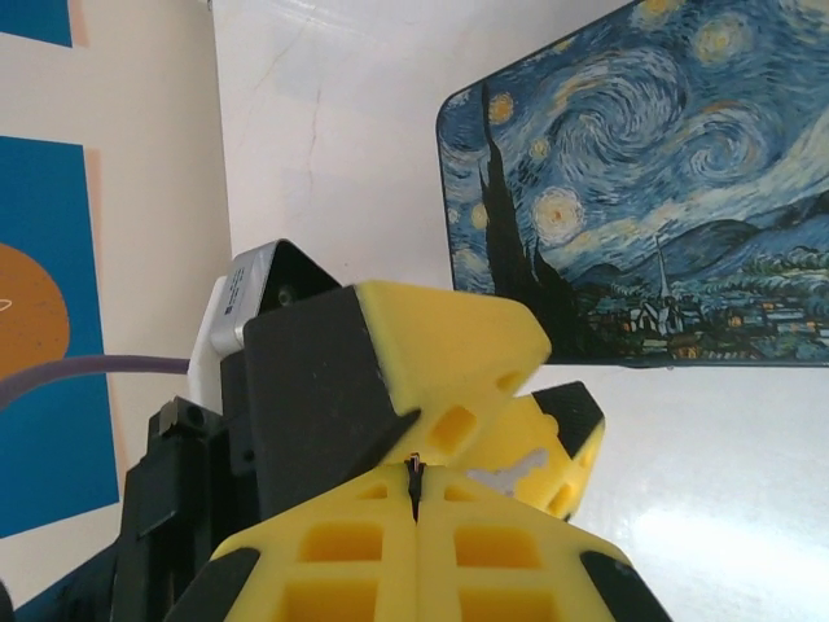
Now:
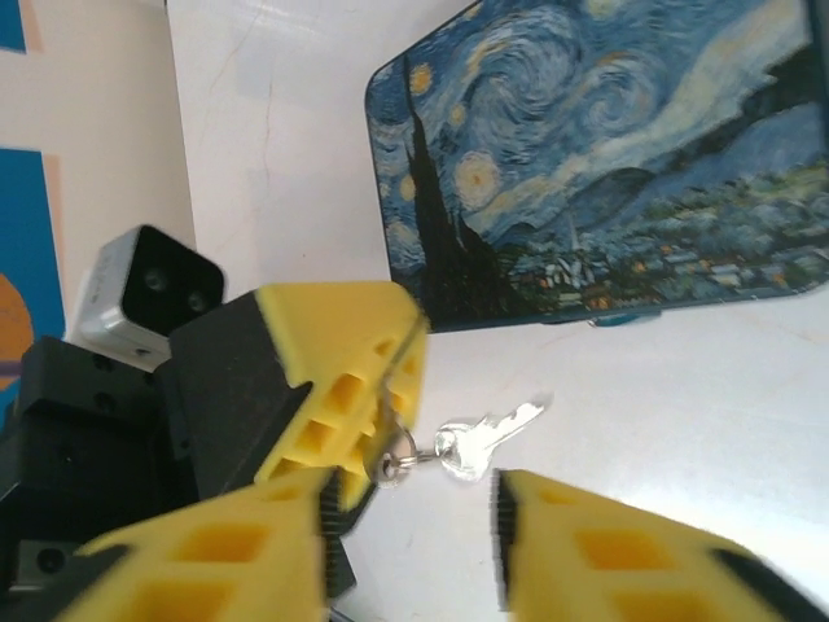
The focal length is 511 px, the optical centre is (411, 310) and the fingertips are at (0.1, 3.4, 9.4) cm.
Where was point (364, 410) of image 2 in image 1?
[471, 452]
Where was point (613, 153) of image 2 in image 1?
[714, 203]
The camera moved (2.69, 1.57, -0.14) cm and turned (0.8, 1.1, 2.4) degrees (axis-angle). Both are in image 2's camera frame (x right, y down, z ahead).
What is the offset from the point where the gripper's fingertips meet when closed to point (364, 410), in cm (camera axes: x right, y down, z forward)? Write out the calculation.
Match in image 1: (471, 452)
Lens distortion: small
Corrected for the turn = (471, 452) rotated by (-0.8, -1.1, -2.4) degrees = (467, 457)
Shift in x = 467 - 364 = 103 px
Pixels from centre = 467 - 411 = 56 px
Depth = (focal length * move right - pixels from centre * move ahead) / shift = (511 * 2.69 - 56 * (-0.14)) / 103 = (1374.59 - (-7.84)) / 103 = 1382.43 / 103 = 13.4 cm
Right of the camera = (x - centre x) * depth / focal length = (364 - 411) * 13.4 / 511 = -1.2 cm
Down from the camera = (y - centre y) * depth / focal length = (410 - 310) * 13.4 / 511 = 2.6 cm
From the fingertips = (right, down, depth) - fingertips = (-1.2, 2.6, 13.4) - (0.1, 3.4, 9.4) = (-1.3, -0.8, 4.0) cm
Between the fingers? no
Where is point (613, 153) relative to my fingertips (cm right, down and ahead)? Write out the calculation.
Match in image 1: (714, 203)
Lens distortion: small
Corrected for the turn = (714, 203) rotated by (-0.8, -1.1, -2.4) degrees = (696, 199)
Shift in x = 696 - 613 = 83 px
Pixels from centre = 696 - 411 = 285 px
Depth = (focal length * move right - pixels from centre * move ahead) / shift = (511 * 2.69 - 285 * (-0.14)) / 83 = (1374.59 - (-39.9)) / 83 = 1414.49 / 83 = 17.0 cm
Right of the camera = (x - centre x) * depth / focal length = (613 - 411) * 17.0 / 511 = 6.7 cm
Down from the camera = (y - centre y) * depth / focal length = (153 - 310) * 17.0 / 511 = -5.2 cm
From the fingertips = (right, down, depth) - fingertips = (6.7, -5.2, 17.0) - (0.1, 3.4, 9.4) = (6.6, -8.6, 7.6) cm
Between the fingers? no
